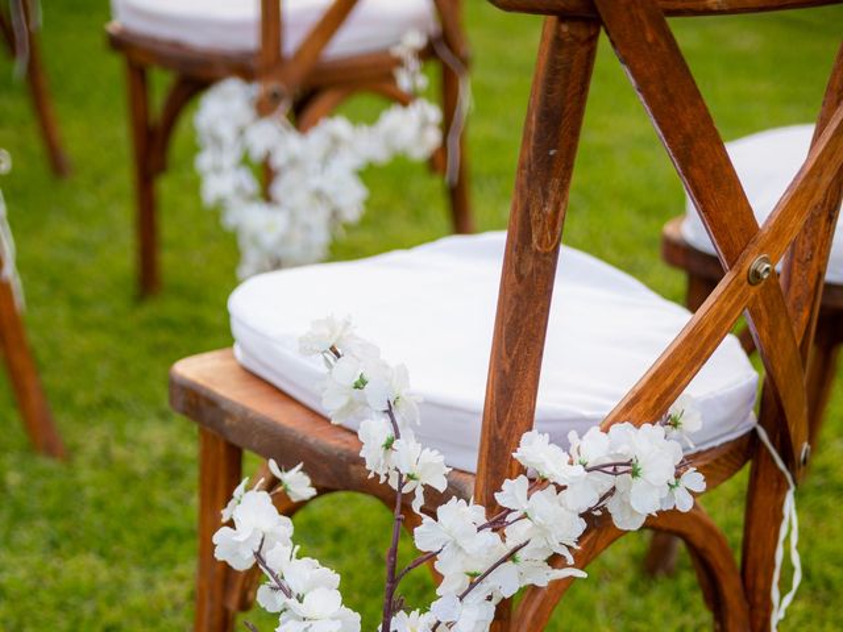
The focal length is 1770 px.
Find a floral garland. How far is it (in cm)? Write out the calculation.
Pixel: (300, 166)
Endpoints: (208, 206), (435, 105)
Apparent span = √((435 - 208)² + (206 - 105)²) = 248 px
Physical span ≈ 29.5 cm
Depth = focal length × physical span / apparent span = 1770 × 29.5 / 248 = 210.5 cm
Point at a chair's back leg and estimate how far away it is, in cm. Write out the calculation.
Pixel: (532, 249)
Endpoints: (495, 628), (569, 23)
Apparent span = √((569 - 495)² + (628 - 23)²) = 610 px
Physical span ≈ 44.8 cm
Depth = focal length × physical span / apparent span = 1770 × 44.8 / 610 = 130.0 cm
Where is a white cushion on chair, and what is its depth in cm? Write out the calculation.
Pixel: (457, 340)
Endpoints: (228, 304), (754, 371)
Apparent span = √((754 - 228)² + (371 - 304)²) = 530 px
Physical span ≈ 44.8 cm
Depth = focal length × physical span / apparent span = 1770 × 44.8 / 530 = 149.6 cm
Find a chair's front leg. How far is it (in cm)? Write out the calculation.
Pixel: (45, 109)
Endpoints: (28, 29), (61, 177)
Apparent span = √((61 - 28)² + (177 - 29)²) = 152 px
Physical span ≈ 26.5 cm
Depth = focal length × physical span / apparent span = 1770 × 26.5 / 152 = 308.6 cm
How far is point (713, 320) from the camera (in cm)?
135.5
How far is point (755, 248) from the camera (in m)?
1.349
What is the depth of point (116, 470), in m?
2.146
